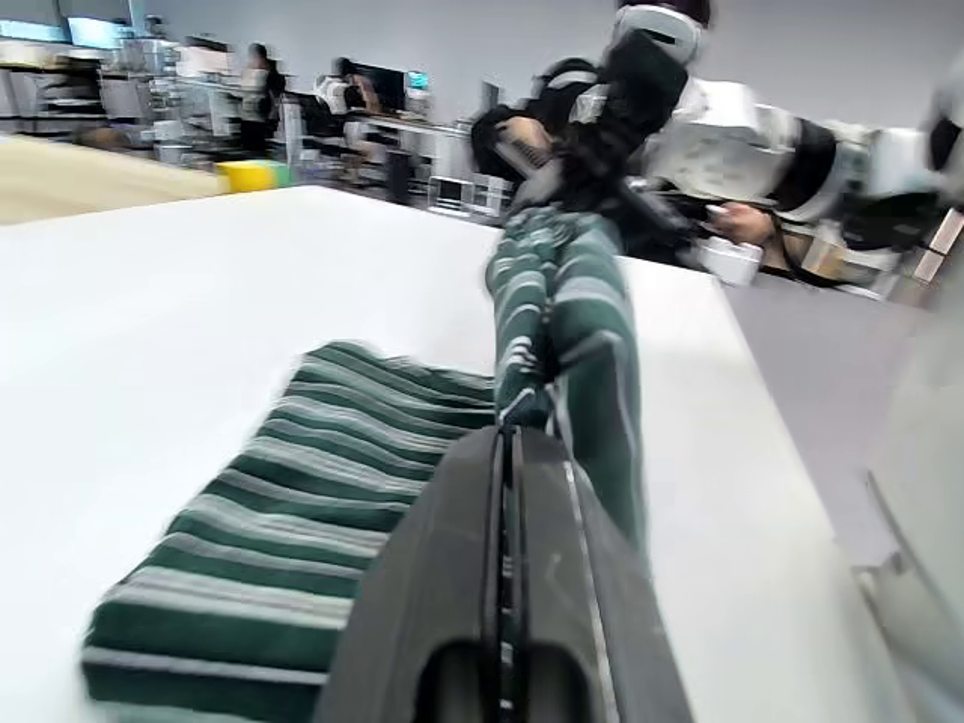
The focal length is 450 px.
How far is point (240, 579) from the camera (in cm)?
15.0
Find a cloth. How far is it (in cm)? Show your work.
Pixel: (567, 372)
Opposite edges: (496, 390), (637, 379)
Size in the image = √((637 - 496)² + (390 - 379)²) = 141 px
Actual size ≈ 3.4 cm
Depth = focal length · actual size / size in the image = 450 · 3.4 / 141 = 10.9 cm
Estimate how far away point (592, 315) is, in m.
0.110
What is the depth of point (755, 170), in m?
0.348
